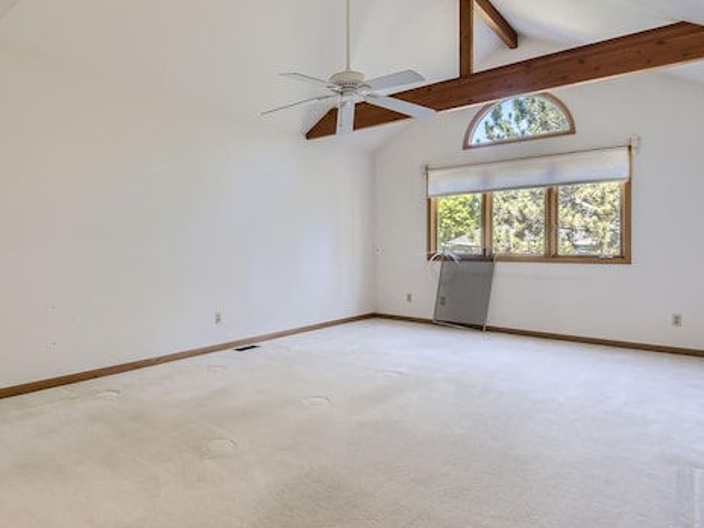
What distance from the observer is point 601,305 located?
5.79 meters

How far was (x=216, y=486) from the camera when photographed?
2314 millimetres

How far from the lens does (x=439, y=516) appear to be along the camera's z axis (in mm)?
2167

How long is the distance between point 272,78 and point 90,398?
3.40 meters

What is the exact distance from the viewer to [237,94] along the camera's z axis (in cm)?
488

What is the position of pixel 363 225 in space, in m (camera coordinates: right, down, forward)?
(0.15, -0.59, 7.33)

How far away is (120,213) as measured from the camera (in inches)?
165

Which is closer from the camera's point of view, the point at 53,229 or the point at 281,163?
the point at 53,229

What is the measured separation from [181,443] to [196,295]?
2.34 m

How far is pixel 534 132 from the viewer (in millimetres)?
6133

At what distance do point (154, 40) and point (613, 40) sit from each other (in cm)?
377

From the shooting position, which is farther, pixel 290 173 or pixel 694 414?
pixel 290 173

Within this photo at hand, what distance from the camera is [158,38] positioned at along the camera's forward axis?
3.76 meters

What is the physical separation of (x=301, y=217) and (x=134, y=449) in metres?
3.93

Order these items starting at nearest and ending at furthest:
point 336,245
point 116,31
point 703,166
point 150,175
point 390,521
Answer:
point 390,521 < point 116,31 < point 150,175 < point 703,166 < point 336,245

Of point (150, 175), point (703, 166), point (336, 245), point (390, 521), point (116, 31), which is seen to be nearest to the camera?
point (390, 521)

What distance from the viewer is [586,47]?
4282mm

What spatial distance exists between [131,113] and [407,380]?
345cm

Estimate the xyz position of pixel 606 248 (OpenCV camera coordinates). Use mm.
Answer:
(2823, -187, 5786)

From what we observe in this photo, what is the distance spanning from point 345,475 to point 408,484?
12.4 inches

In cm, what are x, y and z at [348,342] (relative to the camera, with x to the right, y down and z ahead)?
(-7, 91, 570)

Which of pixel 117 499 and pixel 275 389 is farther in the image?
pixel 275 389

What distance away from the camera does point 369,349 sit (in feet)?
17.5
